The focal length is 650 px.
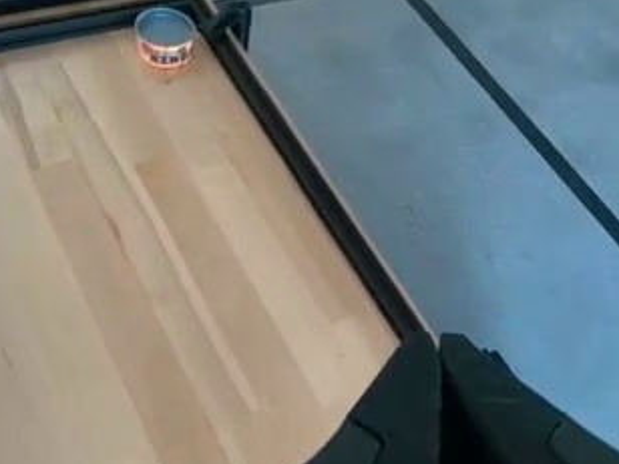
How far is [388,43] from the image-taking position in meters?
2.198

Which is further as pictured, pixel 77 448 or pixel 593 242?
pixel 593 242

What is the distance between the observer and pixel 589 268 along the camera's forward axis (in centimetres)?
181.0

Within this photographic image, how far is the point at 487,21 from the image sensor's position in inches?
93.50

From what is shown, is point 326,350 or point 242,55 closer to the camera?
point 326,350

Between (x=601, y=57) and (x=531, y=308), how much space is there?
3.975 feet

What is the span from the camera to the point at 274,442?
1.797ft

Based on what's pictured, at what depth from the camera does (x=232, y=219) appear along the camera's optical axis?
666mm

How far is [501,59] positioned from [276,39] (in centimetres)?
79.4

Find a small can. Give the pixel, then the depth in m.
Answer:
[165, 41], 0.748 m

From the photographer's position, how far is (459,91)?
2.127 metres

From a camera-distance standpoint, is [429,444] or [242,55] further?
[242,55]

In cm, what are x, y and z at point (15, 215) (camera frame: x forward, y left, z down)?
(62.8, 27.1, -1.4)

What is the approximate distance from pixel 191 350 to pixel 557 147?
1780 millimetres

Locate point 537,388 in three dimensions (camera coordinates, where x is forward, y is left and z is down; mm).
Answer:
(1567, -569, 390)

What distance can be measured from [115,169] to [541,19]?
2.207 meters

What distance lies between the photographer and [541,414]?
72 mm

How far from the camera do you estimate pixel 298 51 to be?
2.089 metres
